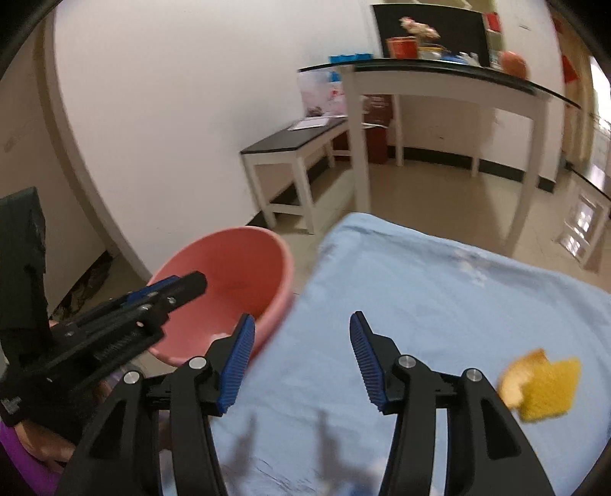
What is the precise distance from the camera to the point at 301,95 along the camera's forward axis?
4.156 feet

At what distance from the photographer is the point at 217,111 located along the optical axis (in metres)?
0.810

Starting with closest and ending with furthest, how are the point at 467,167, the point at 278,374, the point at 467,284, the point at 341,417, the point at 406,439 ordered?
the point at 406,439
the point at 341,417
the point at 278,374
the point at 467,284
the point at 467,167

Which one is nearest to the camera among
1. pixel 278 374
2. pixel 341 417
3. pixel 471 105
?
pixel 341 417

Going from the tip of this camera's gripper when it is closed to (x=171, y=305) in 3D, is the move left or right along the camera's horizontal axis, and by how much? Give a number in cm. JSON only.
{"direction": "left", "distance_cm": 8.6}

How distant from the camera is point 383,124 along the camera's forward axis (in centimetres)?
143.8

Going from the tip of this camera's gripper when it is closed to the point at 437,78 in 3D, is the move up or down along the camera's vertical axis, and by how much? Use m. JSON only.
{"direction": "up", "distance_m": 0.514}

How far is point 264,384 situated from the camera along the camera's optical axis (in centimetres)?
19.6

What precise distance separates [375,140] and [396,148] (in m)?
0.175

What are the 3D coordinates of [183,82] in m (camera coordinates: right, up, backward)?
(-0.461, 0.678, -0.620)

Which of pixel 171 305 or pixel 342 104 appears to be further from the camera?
pixel 342 104

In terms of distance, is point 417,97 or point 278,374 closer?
point 278,374

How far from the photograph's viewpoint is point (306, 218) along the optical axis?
1.097m

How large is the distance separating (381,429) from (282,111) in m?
1.435

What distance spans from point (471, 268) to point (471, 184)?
1475 millimetres

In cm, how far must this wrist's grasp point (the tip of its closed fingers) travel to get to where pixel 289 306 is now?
12.6

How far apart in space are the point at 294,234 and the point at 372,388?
112.3 centimetres

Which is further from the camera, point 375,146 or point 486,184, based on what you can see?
point 375,146

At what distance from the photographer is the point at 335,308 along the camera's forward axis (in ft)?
0.808

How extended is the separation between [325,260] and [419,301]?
0.125 metres

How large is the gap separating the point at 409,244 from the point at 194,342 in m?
0.368

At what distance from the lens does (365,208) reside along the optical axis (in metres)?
0.854

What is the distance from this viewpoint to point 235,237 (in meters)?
0.353

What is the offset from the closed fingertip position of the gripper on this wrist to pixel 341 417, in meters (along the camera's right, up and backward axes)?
(0.031, -0.099, -0.036)

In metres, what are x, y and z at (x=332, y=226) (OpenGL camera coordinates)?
(0.143, 0.168, -1.192)

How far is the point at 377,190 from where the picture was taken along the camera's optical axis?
137.5cm

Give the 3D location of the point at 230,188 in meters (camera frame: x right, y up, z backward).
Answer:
(-0.336, 0.319, -1.000)
